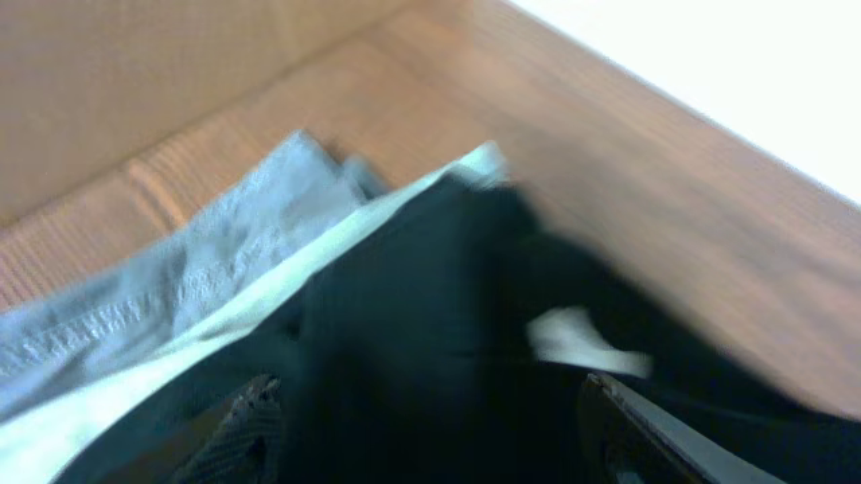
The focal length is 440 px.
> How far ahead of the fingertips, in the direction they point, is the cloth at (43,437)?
roughly 4.0 centimeters
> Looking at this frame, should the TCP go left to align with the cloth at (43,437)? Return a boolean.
true
